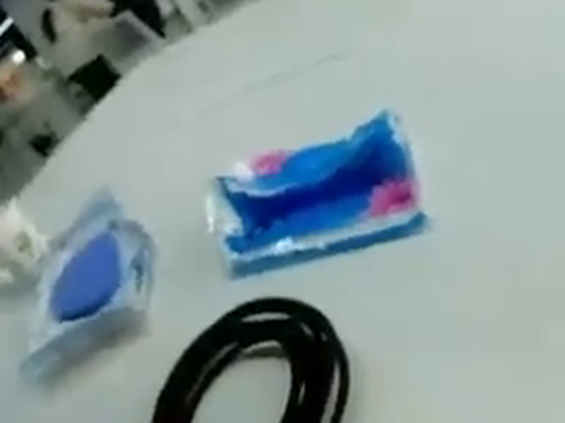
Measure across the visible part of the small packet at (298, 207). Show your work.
Physical size: about 13.3 cm
Opposite edges: (215, 237), (415, 165)
Apparent size = sqrt((415 - 215)^2 + (237 - 165)^2) = 213 px
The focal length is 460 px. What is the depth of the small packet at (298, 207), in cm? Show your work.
Distance from the camera = focal length * physical size / apparent size = 460 * 13.3 / 213 = 28.7 cm
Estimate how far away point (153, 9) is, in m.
2.876
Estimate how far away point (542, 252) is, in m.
0.170
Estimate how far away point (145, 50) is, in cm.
290.3
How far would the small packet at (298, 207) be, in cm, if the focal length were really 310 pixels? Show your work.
Distance from the camera = focal length * physical size / apparent size = 310 * 13.3 / 213 = 19.4 cm
